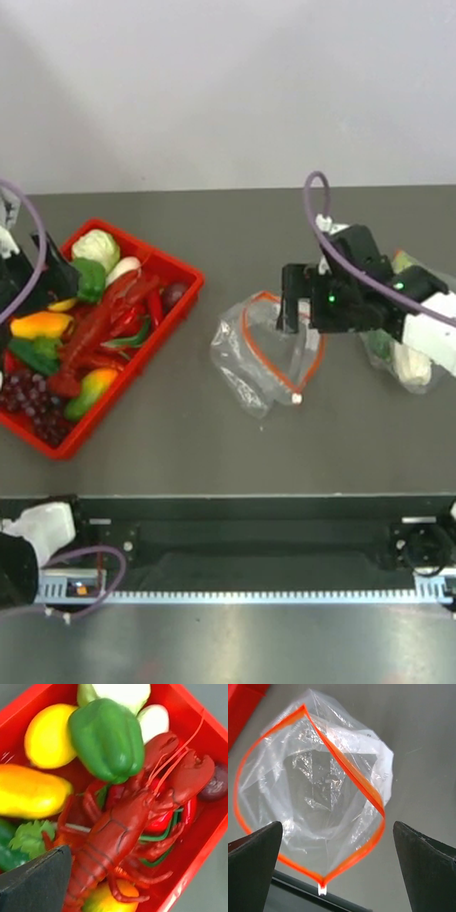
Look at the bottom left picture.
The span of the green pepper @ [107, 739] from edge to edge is 7.5 centimeters.
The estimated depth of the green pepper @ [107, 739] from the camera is 28.8 centimeters.
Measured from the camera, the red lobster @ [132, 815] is 30.8 centimeters away.
